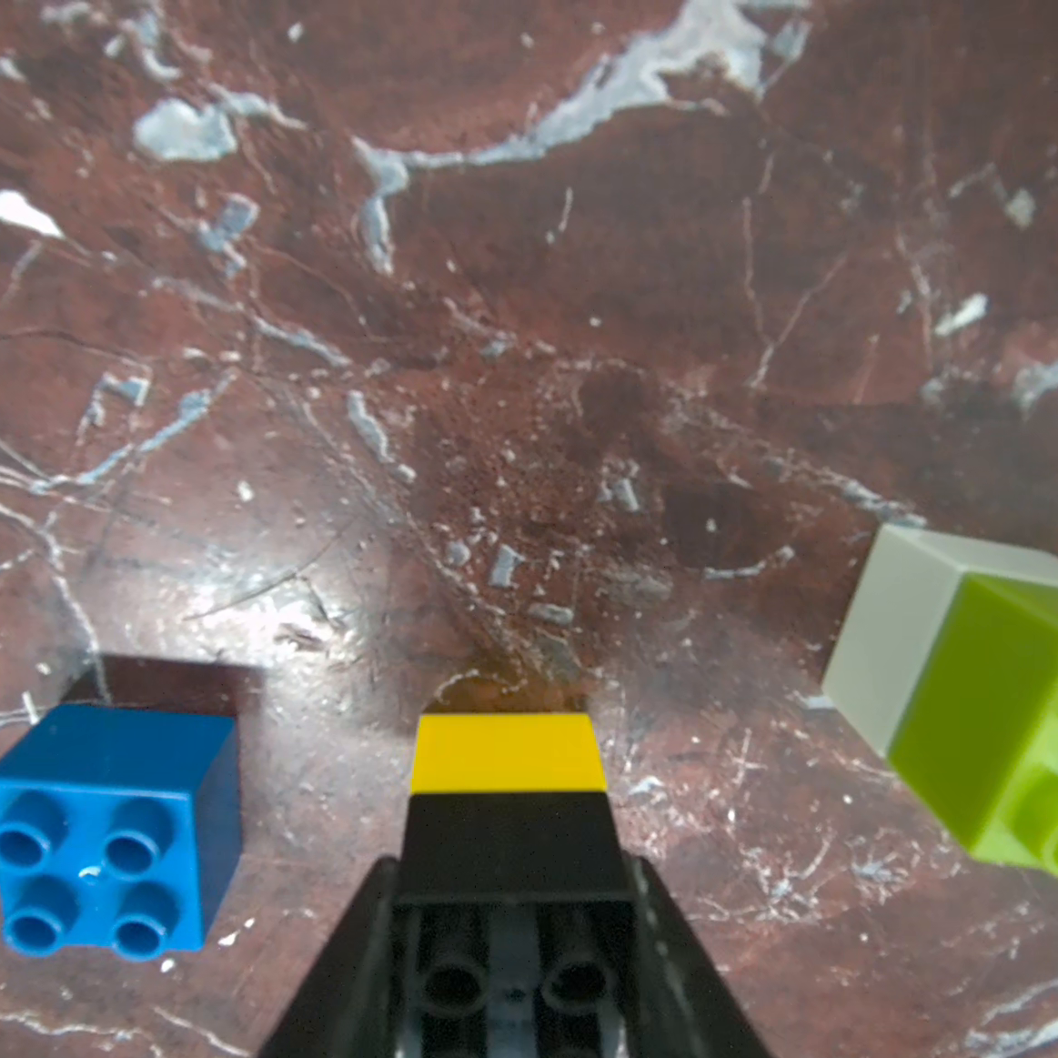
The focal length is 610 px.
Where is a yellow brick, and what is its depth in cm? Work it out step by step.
Pixel: (506, 751)
Edges: (414, 754), (599, 752)
Size in pixels = √((599 - 414)² + (754 - 752)²) = 185 px
Physical size ≈ 3.1 cm
Distance = focal length × physical size / size in pixels = 610 × 3.1 / 185 = 10.2 cm
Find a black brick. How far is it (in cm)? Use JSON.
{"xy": [511, 944], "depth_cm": 8.1}
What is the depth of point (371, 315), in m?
0.093
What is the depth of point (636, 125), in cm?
8.6
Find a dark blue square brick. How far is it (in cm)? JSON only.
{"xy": [112, 821], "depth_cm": 9.6}
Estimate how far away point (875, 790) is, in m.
0.125
